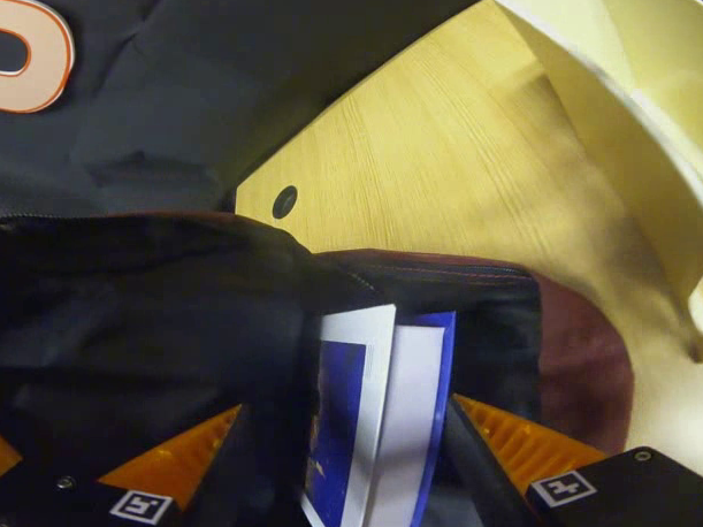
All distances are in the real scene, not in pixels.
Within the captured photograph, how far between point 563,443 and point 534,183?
243mm

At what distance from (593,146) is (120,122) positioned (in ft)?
1.879

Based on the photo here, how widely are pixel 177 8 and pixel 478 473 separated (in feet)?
1.600

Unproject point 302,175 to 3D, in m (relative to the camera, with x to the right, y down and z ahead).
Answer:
(-0.070, -0.143, 0.517)

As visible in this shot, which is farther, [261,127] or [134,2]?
[261,127]

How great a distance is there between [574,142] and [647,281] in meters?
0.142

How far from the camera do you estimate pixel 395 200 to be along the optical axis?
380mm

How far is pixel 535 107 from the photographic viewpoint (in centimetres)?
28.8

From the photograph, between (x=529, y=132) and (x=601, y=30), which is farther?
(x=529, y=132)

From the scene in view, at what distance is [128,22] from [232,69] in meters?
0.158

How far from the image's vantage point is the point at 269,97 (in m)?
0.459

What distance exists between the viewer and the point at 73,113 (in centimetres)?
38.6

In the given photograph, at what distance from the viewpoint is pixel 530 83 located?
29.6 cm

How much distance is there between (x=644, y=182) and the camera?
13.6cm

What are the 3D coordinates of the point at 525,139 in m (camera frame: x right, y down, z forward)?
(0.156, -0.123, 0.290)

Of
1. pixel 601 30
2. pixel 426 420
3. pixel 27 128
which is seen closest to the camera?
pixel 426 420

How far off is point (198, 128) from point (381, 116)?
0.270m

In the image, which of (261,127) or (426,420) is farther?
(261,127)

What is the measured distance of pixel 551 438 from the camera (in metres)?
0.097

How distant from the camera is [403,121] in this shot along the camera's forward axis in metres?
0.407

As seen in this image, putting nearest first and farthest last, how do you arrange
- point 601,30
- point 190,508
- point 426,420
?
point 190,508, point 426,420, point 601,30

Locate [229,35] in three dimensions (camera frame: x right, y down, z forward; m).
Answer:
(-0.138, -0.303, 0.341)

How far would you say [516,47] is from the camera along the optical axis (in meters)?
0.318
